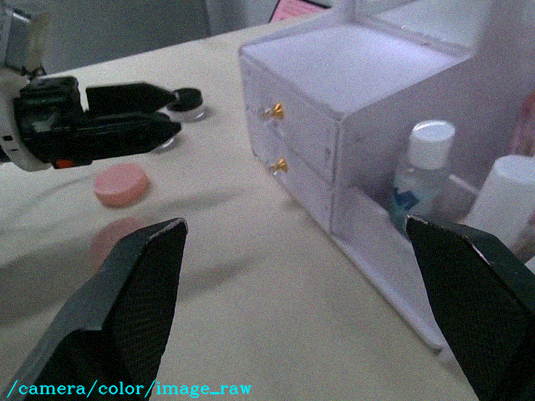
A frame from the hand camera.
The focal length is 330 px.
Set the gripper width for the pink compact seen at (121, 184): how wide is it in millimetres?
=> 51 millimeters
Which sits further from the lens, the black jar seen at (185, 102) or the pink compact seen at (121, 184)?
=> the black jar
